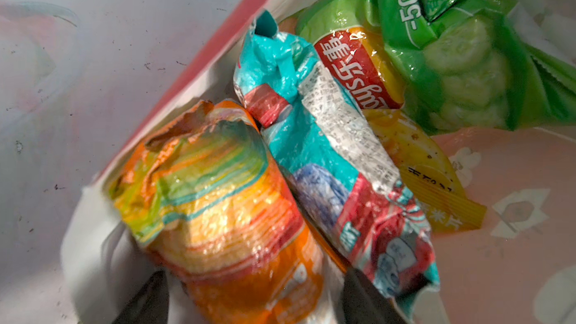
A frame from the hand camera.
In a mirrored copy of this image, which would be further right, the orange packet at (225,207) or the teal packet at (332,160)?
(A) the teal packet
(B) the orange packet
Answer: B
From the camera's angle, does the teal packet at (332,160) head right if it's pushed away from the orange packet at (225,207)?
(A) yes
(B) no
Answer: A
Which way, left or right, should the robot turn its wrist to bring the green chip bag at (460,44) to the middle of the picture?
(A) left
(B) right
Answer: B
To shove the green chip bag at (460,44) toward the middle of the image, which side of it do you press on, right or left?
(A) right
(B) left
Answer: A
